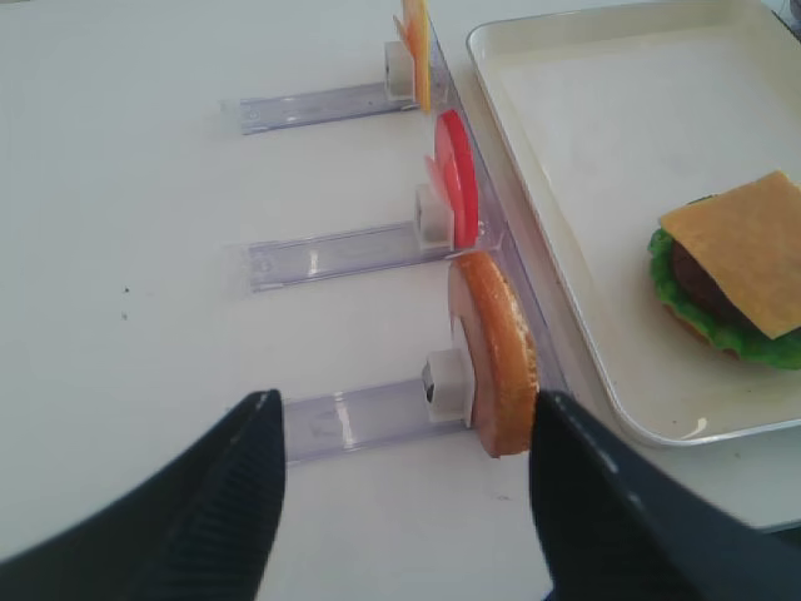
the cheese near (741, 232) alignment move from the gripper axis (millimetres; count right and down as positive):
[186, 32]
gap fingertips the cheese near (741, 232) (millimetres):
288
